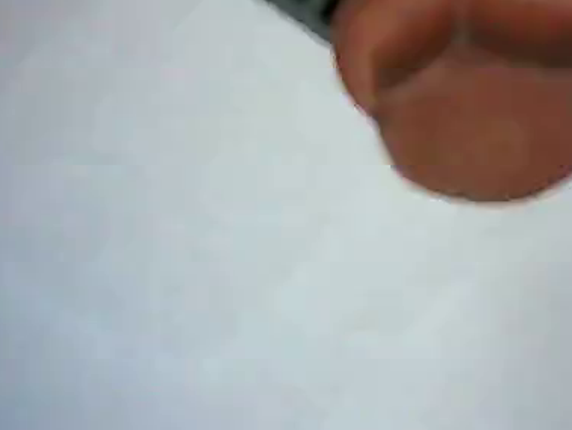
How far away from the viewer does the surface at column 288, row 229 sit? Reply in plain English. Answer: The depth of the surface at column 288, row 229 is 7.5 inches.
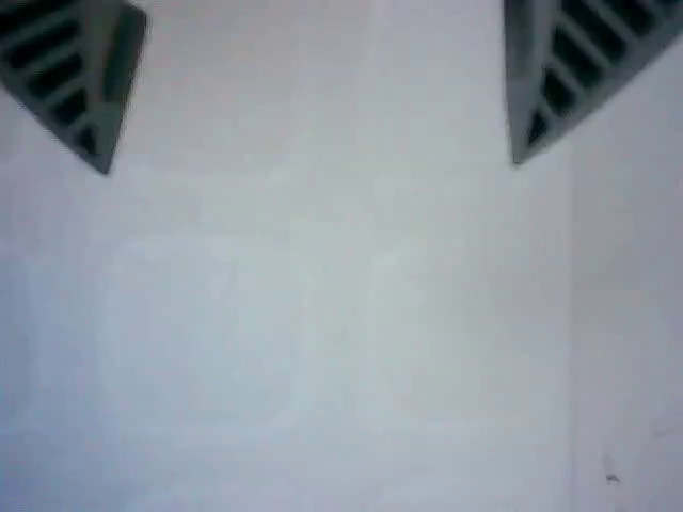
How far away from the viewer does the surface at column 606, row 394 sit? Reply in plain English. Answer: The depth of the surface at column 606, row 394 is 8.8 inches.
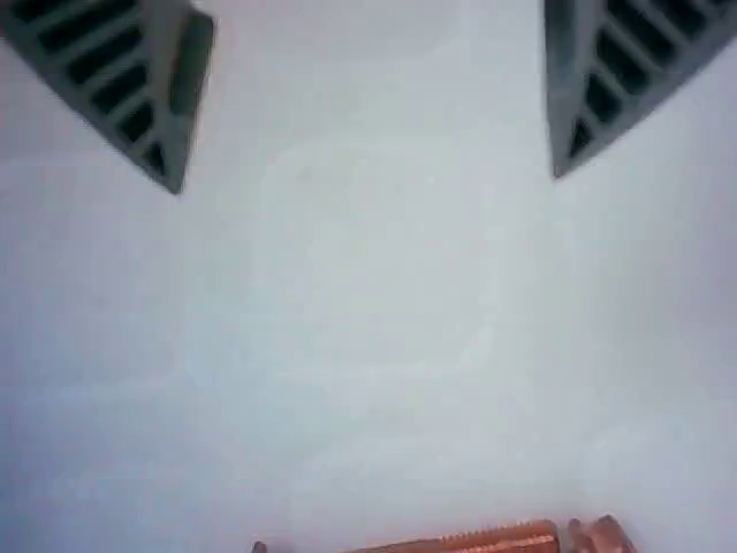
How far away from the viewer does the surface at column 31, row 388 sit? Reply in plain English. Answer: The depth of the surface at column 31, row 388 is 9.3 inches.
